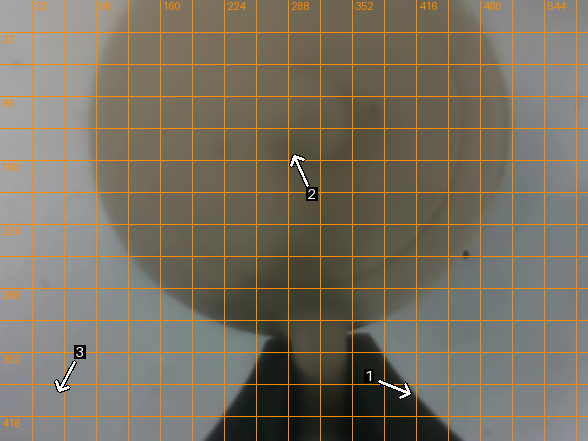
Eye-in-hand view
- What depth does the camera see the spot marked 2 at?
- 12.5 cm
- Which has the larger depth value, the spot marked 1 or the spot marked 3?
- The spot marked 3
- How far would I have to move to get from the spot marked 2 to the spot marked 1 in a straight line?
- 6.6 cm
